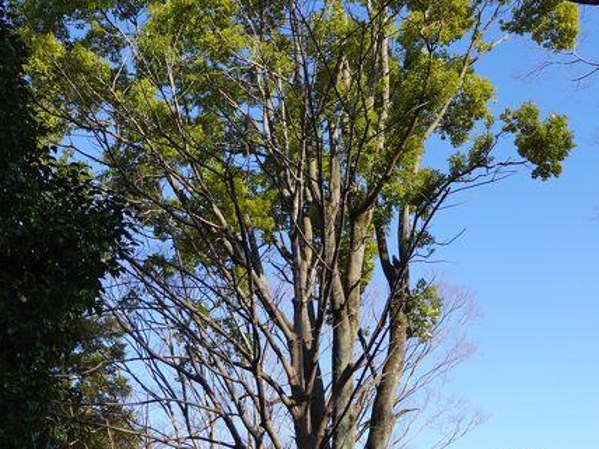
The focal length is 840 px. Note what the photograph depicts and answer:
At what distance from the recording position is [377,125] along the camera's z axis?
7132 millimetres

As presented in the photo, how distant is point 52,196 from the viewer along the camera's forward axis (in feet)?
22.3

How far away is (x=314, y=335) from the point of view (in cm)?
584

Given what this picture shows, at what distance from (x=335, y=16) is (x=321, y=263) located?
2238 millimetres

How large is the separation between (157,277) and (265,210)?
1114 millimetres

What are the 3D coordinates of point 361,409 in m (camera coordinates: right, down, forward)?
(0.55, 1.63, 7.39)

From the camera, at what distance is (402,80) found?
7.85 meters

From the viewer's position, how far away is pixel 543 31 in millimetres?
8185

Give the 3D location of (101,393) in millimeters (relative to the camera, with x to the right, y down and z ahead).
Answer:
(-2941, 2515, 12476)

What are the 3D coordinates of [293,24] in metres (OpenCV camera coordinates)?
(-0.04, -1.42, 5.94)

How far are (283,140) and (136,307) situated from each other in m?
1.83

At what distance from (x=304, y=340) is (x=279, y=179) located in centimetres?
144

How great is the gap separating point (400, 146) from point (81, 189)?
10.0ft

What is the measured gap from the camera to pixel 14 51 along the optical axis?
259 inches

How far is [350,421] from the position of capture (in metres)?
7.16

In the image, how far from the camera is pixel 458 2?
281 inches

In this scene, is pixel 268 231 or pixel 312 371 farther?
pixel 268 231

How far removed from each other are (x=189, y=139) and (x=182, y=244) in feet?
4.38

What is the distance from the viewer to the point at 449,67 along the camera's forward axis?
7931mm

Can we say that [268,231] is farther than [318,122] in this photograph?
Yes

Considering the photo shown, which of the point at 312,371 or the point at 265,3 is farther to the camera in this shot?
the point at 265,3
